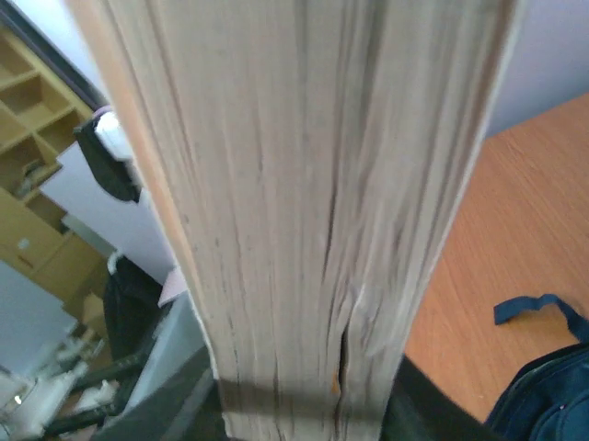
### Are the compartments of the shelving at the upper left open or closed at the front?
The compartments are open at the front.

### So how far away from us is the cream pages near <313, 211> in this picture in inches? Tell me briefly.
Roughly 2.1 inches from the viewpoint.

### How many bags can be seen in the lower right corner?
There is one bag there.

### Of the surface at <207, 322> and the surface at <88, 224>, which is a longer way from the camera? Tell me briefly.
the surface at <88, 224>

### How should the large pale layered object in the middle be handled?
Keep a steady, even grip on both sides so its layers don't spread apart or slip.

